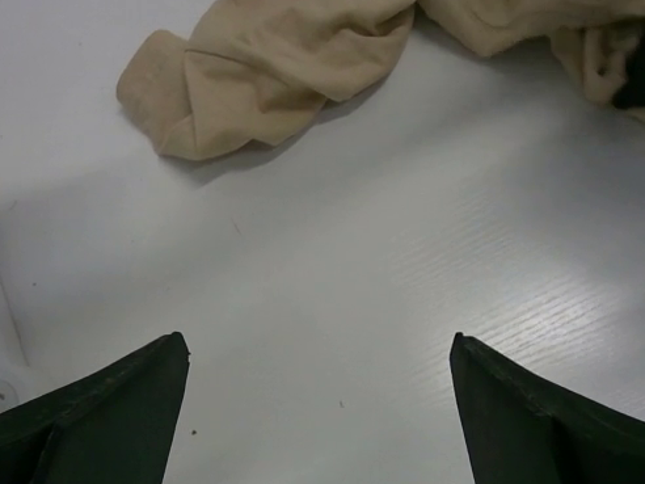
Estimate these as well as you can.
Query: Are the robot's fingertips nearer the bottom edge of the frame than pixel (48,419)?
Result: No.
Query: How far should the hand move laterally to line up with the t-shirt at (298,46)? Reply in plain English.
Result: Laterally, the t-shirt at (298,46) lies away from the gripper tips by 20 millimetres left.
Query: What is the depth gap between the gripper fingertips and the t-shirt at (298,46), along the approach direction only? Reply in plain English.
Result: The along-axis distance from the fingertips to the t-shirt at (298,46) works out to 263 millimetres.
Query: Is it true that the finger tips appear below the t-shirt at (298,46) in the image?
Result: Yes.
